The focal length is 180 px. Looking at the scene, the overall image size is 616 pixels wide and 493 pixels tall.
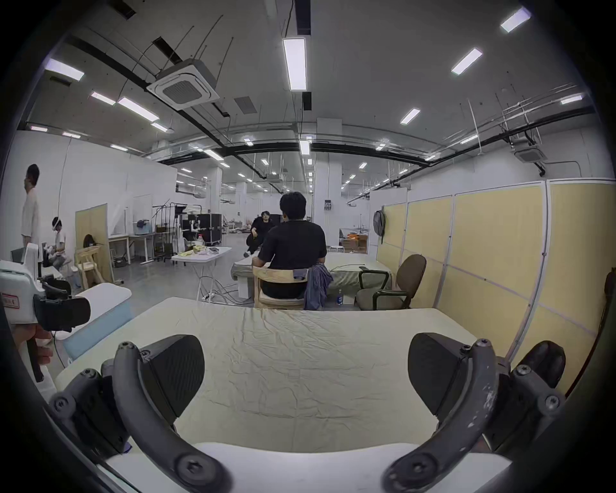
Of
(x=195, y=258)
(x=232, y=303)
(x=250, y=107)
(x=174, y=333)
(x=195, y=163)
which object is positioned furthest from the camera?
(x=195, y=163)

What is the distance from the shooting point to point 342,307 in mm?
2169

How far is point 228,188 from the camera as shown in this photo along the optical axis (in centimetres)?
745.1

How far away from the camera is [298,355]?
0.696 metres

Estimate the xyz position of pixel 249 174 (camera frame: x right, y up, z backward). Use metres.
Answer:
(-2.628, 3.240, -7.436)

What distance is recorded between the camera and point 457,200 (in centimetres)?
125.5

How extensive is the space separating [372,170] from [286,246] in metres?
7.772

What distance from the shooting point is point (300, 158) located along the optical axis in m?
7.120

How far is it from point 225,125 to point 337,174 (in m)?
5.038

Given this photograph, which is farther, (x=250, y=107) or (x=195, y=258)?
(x=250, y=107)

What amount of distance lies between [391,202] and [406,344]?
302.1cm

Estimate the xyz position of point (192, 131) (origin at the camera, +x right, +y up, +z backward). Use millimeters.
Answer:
(-4686, 4670, -5359)

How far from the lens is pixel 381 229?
306.0 cm

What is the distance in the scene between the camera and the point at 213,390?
447 mm

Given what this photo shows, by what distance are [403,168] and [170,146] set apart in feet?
33.839

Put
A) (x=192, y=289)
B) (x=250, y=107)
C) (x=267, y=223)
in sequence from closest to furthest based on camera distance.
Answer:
(x=192, y=289), (x=267, y=223), (x=250, y=107)

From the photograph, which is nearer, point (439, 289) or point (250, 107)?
point (439, 289)

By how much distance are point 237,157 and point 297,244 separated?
6.653 metres

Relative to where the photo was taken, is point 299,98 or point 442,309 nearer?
point 442,309

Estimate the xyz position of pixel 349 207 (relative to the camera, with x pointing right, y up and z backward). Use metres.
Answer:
(1.681, 1.621, -7.207)

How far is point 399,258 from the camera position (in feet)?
7.950

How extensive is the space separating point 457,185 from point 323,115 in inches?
217.36

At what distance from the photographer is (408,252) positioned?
2.180 m
